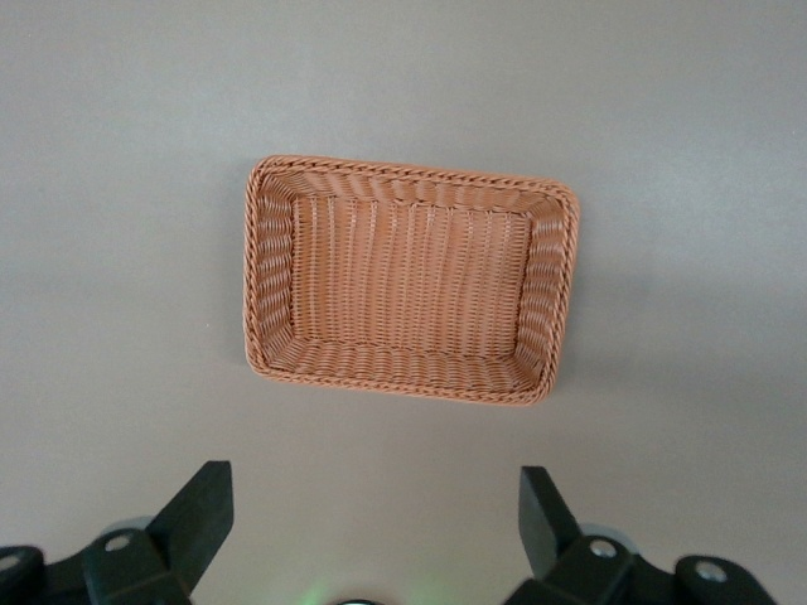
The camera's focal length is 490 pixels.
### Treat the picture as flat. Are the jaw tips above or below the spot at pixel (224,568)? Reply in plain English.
The jaw tips appear above the spot at pixel (224,568) in the picture.

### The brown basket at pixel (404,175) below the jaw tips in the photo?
No.

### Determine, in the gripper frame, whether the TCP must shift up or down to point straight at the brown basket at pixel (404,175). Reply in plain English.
The gripper should go up.

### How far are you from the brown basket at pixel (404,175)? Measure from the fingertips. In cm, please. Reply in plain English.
I'd put it at 38.7 cm.

